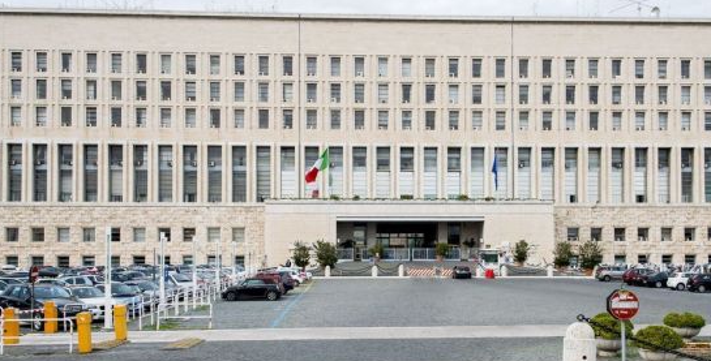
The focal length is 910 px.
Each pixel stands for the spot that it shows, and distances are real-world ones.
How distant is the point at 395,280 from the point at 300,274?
25.8 feet

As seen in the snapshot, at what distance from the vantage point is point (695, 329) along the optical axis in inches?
950

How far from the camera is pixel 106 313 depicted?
104 feet

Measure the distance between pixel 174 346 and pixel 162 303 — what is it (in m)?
7.26

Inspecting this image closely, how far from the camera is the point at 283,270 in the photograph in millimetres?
63768

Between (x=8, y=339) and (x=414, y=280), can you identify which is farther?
(x=414, y=280)

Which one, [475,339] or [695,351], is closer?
[695,351]

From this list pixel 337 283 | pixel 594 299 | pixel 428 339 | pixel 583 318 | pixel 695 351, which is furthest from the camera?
pixel 337 283

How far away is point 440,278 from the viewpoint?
7709 centimetres

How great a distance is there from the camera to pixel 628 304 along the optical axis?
18034 millimetres

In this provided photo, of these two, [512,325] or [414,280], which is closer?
[512,325]

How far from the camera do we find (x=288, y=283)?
2170 inches

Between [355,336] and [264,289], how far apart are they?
60.8 ft

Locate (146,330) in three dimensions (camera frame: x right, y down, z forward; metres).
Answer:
(-7.10, 5.11, 31.23)

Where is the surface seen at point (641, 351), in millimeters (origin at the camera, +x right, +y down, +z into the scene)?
(6812, 4078, 21440)

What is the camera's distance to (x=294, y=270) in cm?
6867

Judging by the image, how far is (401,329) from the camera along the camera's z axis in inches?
1195

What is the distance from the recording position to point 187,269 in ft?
235

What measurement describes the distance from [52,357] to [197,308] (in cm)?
1657

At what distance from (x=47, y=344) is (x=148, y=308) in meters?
13.5

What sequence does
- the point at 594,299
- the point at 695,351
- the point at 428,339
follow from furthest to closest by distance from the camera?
the point at 594,299, the point at 428,339, the point at 695,351

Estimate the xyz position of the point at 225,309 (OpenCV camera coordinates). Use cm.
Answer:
(-573, 569, 4023)

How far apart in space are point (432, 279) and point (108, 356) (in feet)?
171
